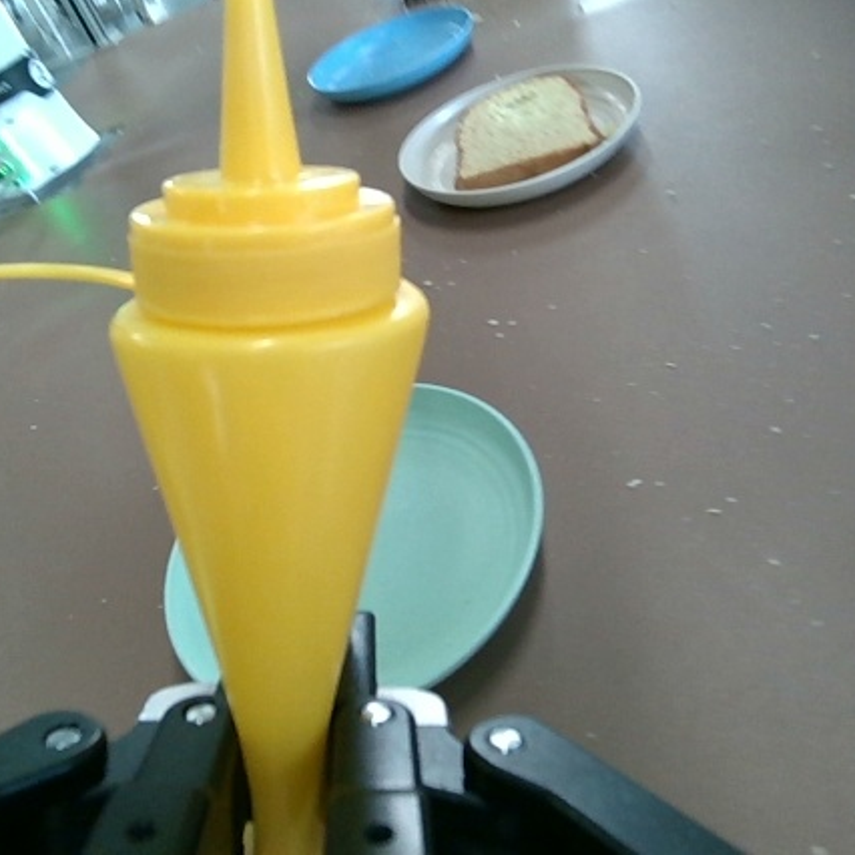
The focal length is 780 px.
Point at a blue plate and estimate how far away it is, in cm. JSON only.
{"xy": [392, 57], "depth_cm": 90.6}
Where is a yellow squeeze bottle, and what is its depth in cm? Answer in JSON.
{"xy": [267, 338], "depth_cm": 9.7}
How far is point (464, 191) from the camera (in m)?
0.585
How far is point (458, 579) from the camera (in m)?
0.366
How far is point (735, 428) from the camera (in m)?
0.378
